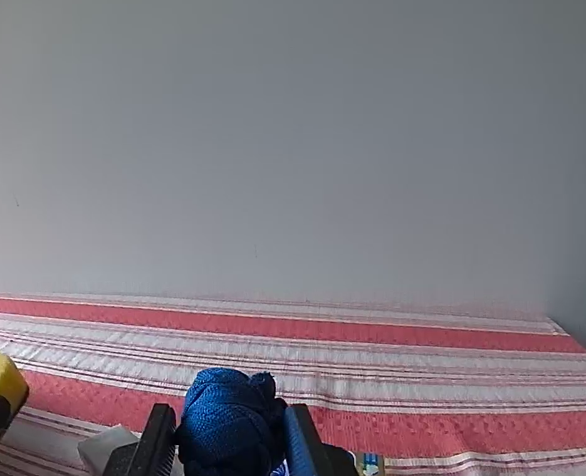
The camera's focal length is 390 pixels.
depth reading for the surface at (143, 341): 35.4cm
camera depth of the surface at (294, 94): 44.2cm
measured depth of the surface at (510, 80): 43.9cm
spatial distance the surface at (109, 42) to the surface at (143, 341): 38.2cm
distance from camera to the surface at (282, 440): 10.4cm
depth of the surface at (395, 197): 46.8cm
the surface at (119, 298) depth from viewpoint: 47.2cm
